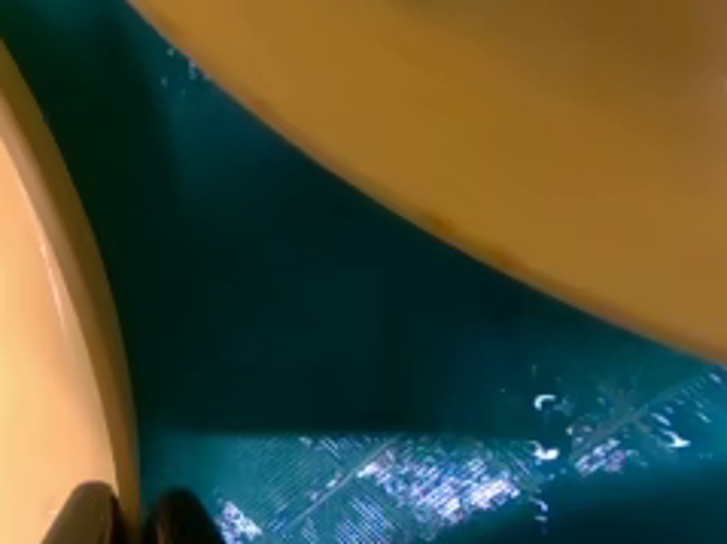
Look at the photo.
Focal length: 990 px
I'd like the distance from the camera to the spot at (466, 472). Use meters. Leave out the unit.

0.11

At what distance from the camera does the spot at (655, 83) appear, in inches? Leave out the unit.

3

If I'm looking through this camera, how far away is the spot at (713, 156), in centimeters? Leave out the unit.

8

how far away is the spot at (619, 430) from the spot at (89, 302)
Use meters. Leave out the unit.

0.05

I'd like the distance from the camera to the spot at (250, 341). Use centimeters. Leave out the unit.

11

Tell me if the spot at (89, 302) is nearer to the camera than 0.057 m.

No

